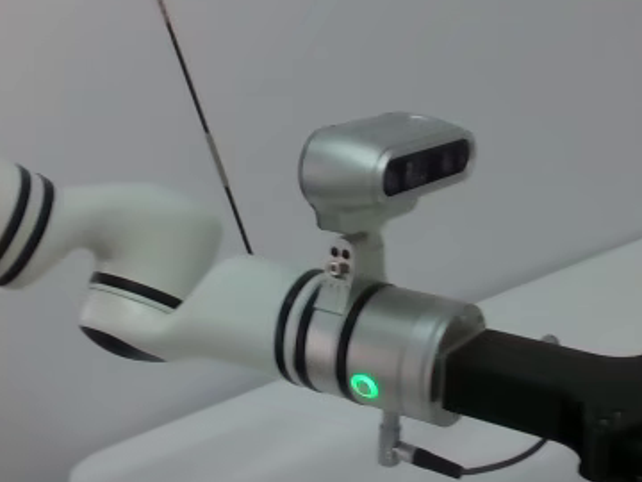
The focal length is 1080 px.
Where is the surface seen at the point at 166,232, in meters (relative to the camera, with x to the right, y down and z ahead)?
(-0.080, -0.004, 0.561)

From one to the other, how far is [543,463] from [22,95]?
488 millimetres

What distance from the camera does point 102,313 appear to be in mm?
558

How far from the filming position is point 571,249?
3.094ft

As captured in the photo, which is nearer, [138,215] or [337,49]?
[138,215]

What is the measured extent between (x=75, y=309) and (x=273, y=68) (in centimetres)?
24.8

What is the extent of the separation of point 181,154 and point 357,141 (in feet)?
1.373

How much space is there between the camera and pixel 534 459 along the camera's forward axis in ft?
1.984

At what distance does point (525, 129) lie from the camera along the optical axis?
91.6cm

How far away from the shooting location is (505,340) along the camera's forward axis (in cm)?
48.2

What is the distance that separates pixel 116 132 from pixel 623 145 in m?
0.429

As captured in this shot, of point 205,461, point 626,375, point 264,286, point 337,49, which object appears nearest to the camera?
point 626,375

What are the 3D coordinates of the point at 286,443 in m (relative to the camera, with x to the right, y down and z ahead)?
(-0.024, 0.142, 0.754)

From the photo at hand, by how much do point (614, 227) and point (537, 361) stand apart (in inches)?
20.40

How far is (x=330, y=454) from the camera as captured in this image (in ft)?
2.330

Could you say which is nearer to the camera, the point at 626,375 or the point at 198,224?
the point at 626,375

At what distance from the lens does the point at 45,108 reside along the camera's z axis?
2.776 ft

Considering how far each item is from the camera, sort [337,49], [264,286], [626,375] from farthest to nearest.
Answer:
[337,49] → [264,286] → [626,375]

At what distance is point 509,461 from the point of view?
2.002ft

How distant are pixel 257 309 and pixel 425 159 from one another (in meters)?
0.114

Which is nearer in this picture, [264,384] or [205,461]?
[205,461]

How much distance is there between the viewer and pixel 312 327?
20.06 inches

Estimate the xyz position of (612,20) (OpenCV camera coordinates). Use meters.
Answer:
(0.246, -0.186, 0.910)
